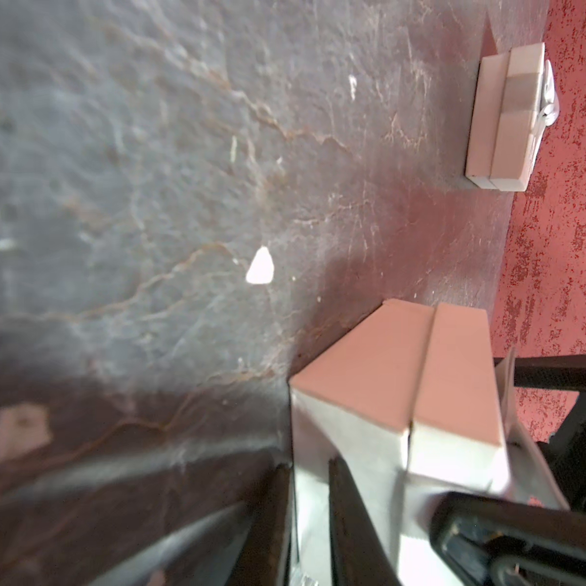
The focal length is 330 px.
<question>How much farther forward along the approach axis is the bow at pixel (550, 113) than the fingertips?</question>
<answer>The fingertips would draw level with the bow at pixel (550, 113) after a forward move of 0.193 m.</answer>
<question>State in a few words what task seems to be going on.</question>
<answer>gripping a small box</answer>
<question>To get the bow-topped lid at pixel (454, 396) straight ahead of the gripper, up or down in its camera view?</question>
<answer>To point right at the bow-topped lid at pixel (454, 396), the image-frame shift for the gripper is up.</answer>
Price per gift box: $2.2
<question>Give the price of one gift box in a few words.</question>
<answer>$2.2 per box</answer>
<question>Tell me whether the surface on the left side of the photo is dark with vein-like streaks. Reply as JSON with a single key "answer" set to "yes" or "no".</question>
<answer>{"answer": "yes"}</answer>
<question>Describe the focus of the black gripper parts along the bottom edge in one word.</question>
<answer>blurry</answer>
